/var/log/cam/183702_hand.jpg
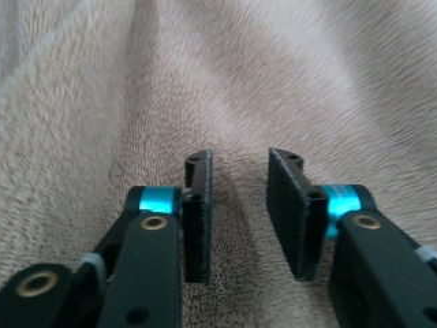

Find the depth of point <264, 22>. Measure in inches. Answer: 6.3 inches
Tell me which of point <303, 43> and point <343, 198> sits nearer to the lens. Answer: point <343, 198>
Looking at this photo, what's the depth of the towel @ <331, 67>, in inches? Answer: 6.2 inches
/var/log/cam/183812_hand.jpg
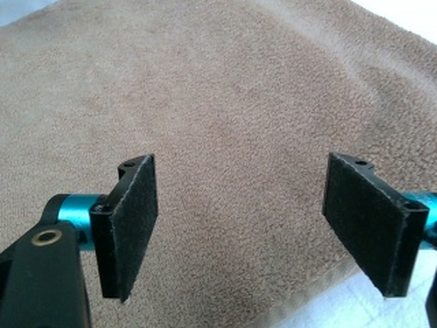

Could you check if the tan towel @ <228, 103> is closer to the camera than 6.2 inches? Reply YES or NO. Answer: NO
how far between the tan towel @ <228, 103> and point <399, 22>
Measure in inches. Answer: 6.6 inches
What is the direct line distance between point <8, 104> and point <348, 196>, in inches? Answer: 10.4 inches
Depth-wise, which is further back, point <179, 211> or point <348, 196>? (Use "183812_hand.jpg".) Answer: point <179, 211>
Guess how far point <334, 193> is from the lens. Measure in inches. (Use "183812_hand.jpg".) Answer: 3.8 inches
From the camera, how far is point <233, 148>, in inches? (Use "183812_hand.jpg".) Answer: 7.4 inches
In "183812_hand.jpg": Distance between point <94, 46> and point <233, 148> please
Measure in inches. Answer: 7.0 inches
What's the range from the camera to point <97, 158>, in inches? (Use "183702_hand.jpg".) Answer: 4.3 inches
